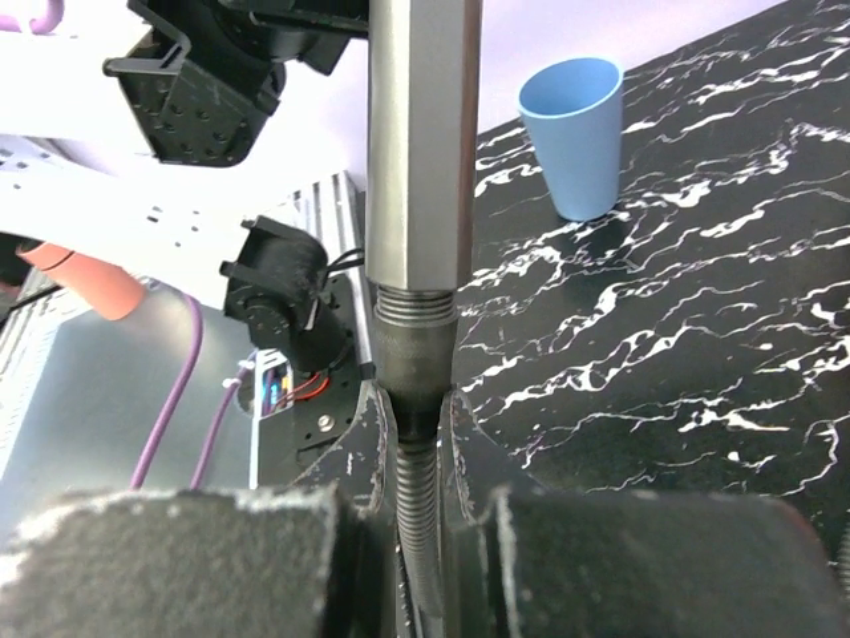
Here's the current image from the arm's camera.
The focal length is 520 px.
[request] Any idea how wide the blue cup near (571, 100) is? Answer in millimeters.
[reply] That'd be about 77 millimeters.
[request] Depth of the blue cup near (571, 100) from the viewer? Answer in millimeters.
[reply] Estimated at 474 millimeters.
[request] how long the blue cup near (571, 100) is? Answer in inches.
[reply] It comes to about 5.6 inches.
